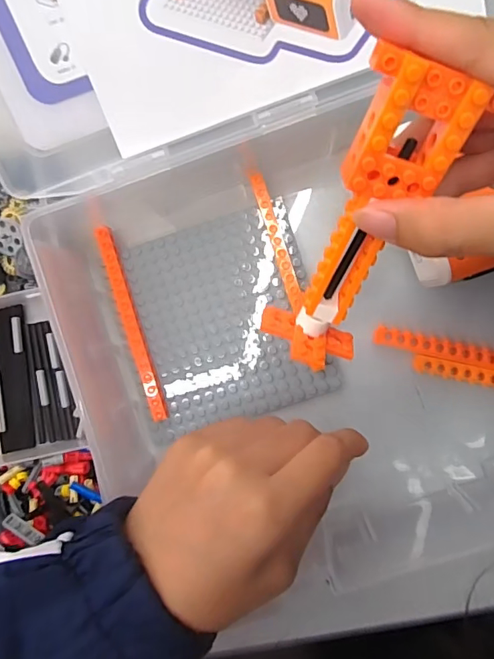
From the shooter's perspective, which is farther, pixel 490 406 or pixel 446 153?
pixel 490 406

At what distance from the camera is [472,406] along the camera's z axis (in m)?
0.306

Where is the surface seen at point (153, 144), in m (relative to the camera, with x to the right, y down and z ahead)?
(-0.049, -0.098, 0.255)

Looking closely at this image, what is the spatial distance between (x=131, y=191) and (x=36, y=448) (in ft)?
0.581

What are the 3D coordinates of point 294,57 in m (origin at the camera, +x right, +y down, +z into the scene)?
(0.024, -0.139, 0.244)

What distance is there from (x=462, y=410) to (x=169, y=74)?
257 mm

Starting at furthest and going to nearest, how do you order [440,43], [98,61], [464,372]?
[464,372], [98,61], [440,43]

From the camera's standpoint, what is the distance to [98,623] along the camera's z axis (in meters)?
0.212

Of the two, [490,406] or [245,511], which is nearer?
[245,511]

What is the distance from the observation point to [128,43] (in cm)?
23.4

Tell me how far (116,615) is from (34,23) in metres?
0.272

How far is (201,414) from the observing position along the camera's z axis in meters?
0.316

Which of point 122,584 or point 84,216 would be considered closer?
point 122,584

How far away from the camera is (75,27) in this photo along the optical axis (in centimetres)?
23.2

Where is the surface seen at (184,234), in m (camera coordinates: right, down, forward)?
(-0.040, -0.062, 0.314)

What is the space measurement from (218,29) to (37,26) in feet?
0.288

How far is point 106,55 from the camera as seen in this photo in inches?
9.31

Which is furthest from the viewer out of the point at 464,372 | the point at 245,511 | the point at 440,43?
the point at 464,372

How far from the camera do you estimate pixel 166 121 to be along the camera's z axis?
25.2cm

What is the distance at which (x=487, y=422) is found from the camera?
30.7 cm

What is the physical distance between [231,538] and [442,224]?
14.6 centimetres

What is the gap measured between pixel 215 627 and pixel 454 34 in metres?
0.242

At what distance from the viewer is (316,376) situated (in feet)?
1.022
